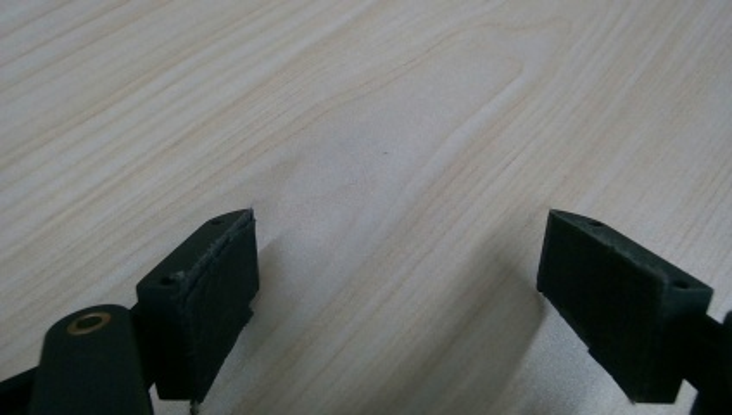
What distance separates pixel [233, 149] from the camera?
about 4.8 inches

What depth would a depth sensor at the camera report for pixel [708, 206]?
about 4.7 inches

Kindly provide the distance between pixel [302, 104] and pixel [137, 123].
about 2.2 inches

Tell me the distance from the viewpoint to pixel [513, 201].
about 4.6 inches

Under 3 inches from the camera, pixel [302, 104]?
no

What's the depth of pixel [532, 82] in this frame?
about 5.4 inches

